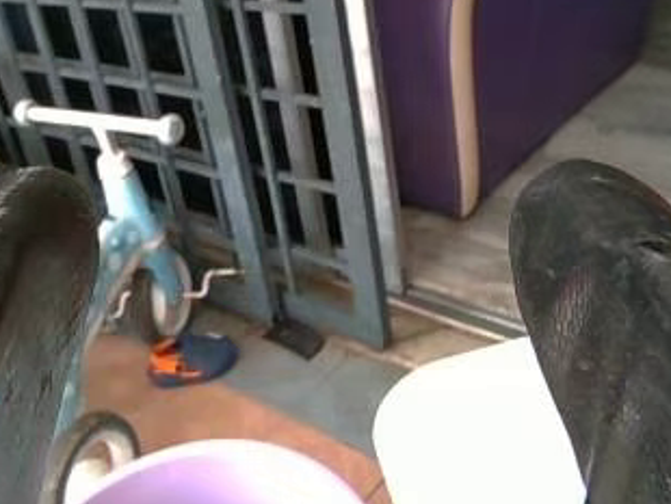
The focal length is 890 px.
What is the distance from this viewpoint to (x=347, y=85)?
1.175 metres

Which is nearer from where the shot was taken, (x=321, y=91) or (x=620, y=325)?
(x=620, y=325)

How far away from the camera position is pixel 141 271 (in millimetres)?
1413

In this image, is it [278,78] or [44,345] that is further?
[278,78]

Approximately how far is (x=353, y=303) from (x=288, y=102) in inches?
13.28

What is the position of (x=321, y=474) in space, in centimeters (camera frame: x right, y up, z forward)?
(-1.5, -20.6, 84.4)

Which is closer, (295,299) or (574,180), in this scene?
(574,180)

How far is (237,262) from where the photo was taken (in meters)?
1.463

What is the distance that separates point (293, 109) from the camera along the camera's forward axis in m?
1.262

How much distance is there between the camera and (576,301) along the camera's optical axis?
0.090 metres

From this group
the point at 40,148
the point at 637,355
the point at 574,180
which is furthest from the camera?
the point at 40,148

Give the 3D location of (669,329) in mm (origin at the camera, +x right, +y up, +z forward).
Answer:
(26, -6, 73)

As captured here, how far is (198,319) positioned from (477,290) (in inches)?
18.57

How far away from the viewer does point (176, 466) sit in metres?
0.887

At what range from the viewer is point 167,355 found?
142.2 centimetres

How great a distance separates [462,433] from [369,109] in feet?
3.013

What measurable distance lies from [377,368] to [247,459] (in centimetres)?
49.8

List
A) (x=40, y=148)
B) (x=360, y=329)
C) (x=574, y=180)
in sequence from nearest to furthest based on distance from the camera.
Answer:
1. (x=574, y=180)
2. (x=360, y=329)
3. (x=40, y=148)

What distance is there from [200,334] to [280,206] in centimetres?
25.5

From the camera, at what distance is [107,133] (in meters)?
1.286

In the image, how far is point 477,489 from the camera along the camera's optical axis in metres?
0.406

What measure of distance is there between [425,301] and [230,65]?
49.0 cm

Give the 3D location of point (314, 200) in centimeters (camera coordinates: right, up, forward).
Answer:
(-3.3, 7.9, 133.5)
